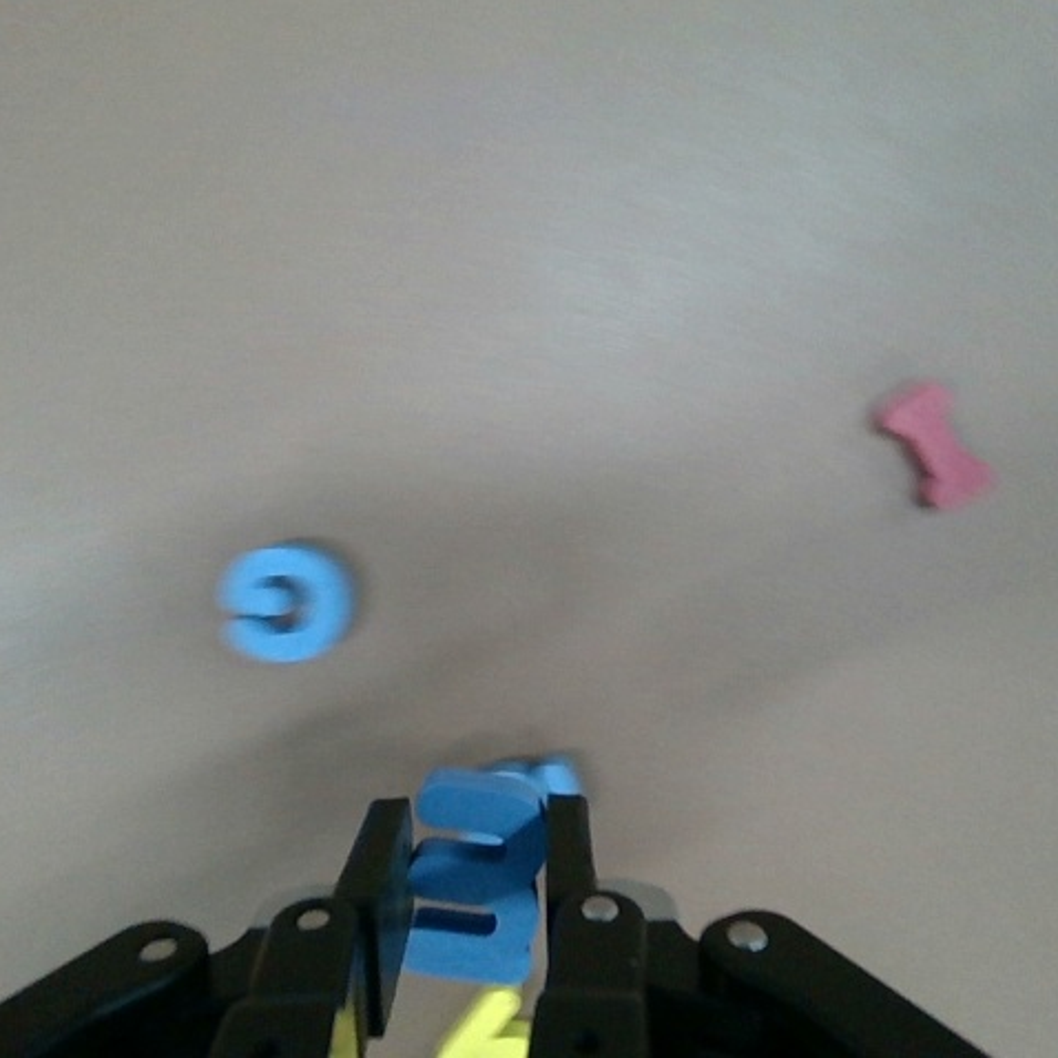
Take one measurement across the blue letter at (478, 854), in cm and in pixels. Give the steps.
Physical size ≈ 3.6 cm
Edge pixels: (469, 978), (485, 773)
Size in pixels = √((485 − 469)² + (978 − 773)²) = 206 px
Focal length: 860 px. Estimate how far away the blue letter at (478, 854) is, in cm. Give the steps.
Depth = focal length × physical size ÷ size in pixels = 860 × 3.6 ÷ 206 = 15.0 cm
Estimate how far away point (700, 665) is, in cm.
23.1
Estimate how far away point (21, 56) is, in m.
0.207
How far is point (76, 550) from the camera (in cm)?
22.6
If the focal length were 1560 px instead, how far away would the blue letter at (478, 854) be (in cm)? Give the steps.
Depth = focal length × physical size ÷ size in pixels = 1560 × 3.6 ÷ 206 = 27.3 cm
